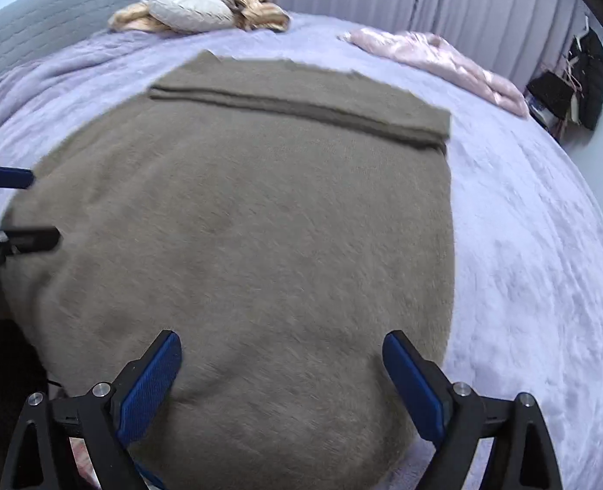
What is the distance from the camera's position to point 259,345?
4.60 inches

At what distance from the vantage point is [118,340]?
10.6cm

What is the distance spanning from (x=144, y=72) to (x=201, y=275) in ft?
1.55

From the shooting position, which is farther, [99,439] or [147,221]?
[147,221]

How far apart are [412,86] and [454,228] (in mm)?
382

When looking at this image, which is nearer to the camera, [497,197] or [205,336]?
[205,336]

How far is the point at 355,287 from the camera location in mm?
142

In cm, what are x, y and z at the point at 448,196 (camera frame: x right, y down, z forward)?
(13.0, -4.4, 20.6)

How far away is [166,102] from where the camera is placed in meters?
0.27

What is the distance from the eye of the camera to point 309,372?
0.11m

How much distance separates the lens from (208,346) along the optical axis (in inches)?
4.43

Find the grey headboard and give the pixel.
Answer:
[71, 4]

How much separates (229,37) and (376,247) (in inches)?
32.40

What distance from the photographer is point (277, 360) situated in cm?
11.4

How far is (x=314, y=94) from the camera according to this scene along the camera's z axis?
300 mm

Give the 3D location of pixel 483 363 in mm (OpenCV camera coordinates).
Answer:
(112, 68, 120)

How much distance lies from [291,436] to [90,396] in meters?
0.09

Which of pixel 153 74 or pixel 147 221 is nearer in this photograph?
pixel 147 221
